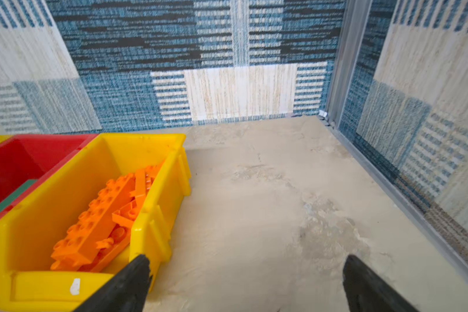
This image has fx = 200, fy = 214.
(1) The yellow bin @ (x=28, y=287) — how much sideways and how much up or down to line up?
Solution: Shift it 17.3 centimeters left and 7.0 centimeters down.
(2) How far past the fingertips, in the pointing direction, is the yellow bin @ (x=28, y=287)?
Solution: Looks like 3.7 centimeters.
